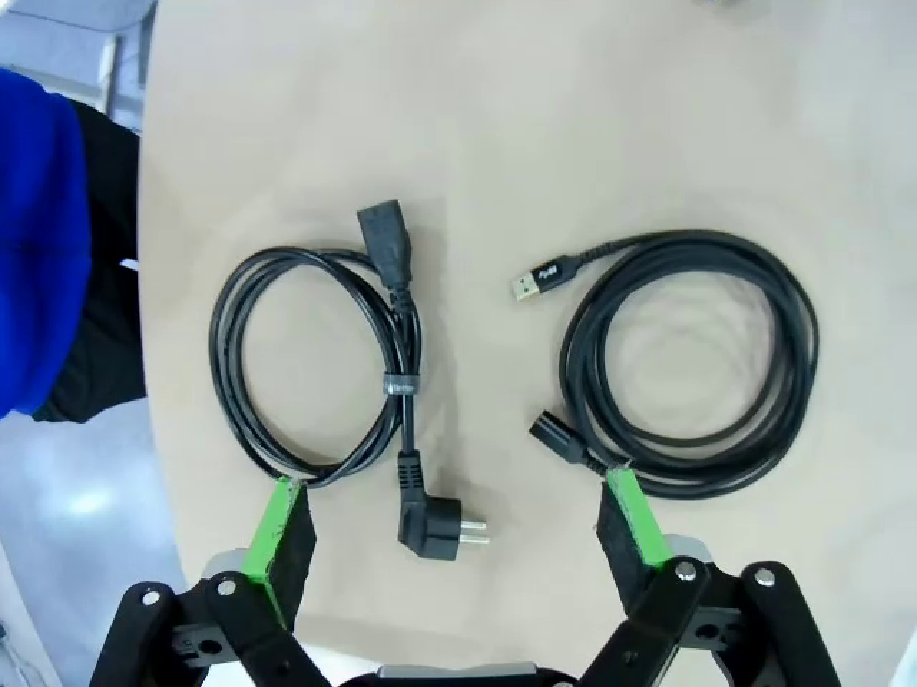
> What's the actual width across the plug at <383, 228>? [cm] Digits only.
2.3
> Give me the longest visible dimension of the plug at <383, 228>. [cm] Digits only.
4.7
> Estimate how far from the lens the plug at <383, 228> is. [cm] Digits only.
26.3
